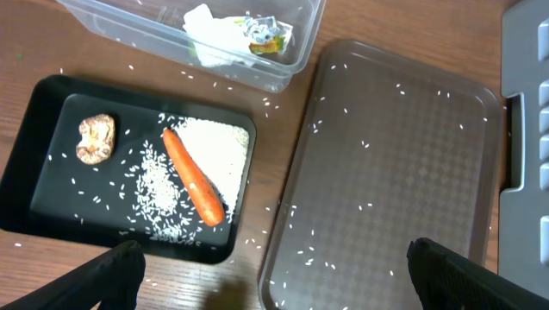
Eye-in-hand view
What's the depth of the point at <527, 79> in this frame? Report lengths in millimetres.
=> 414
Which one's nearer, the point at <232, 80> or the point at <222, 60>?
=> point at <222, 60>
The black bin seen at <34, 155> to the point at <527, 79>, how far? Report lengths in millimetres.
=> 689
The point at <458, 237> or the black bin seen at <34, 155>: which one is farther away from the camera?
=> point at <458, 237>
Would you say the point at <471, 79> sits under 570mm away from the camera? (Y/N)
=> Y
